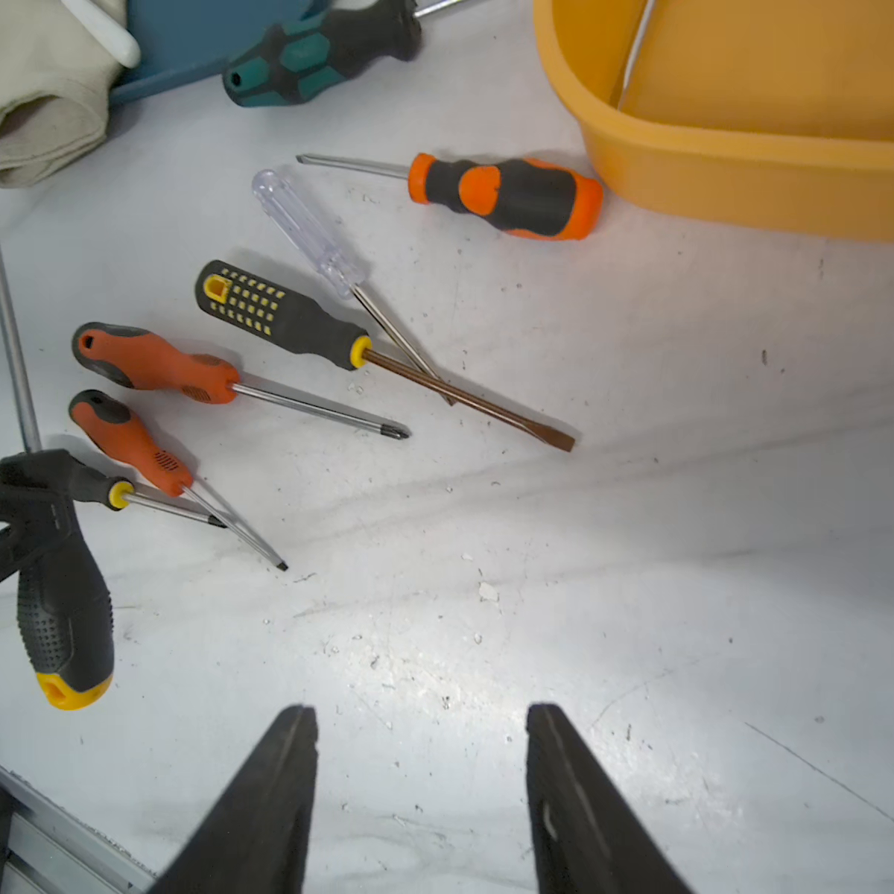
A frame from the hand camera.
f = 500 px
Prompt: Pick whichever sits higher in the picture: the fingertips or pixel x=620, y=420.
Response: Pixel x=620, y=420.

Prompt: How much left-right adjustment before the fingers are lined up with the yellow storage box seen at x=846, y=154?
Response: 0.099 meters right.

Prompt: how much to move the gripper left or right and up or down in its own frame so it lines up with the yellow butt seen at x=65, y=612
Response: 0.115 meters left, 0.029 meters down.

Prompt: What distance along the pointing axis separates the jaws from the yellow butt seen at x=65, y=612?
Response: 0.059 meters.

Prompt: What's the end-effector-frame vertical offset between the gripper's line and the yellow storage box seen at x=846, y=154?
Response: 0.093 meters up.

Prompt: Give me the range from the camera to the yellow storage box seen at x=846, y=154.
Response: 0.117 meters.

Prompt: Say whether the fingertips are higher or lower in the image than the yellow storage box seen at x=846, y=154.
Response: Lower.

